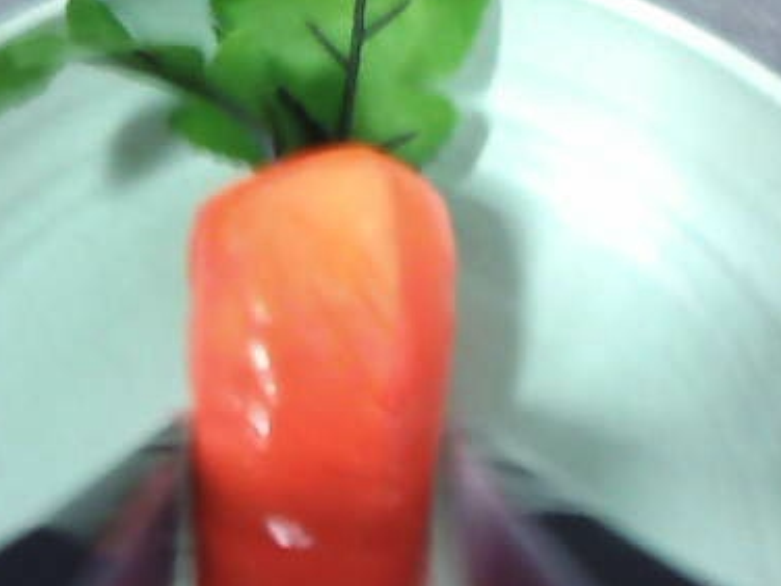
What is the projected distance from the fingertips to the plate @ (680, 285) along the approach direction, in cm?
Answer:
2.2
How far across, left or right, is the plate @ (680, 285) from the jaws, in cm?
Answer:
5.7 right
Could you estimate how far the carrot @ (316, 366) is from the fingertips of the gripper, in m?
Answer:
0.022
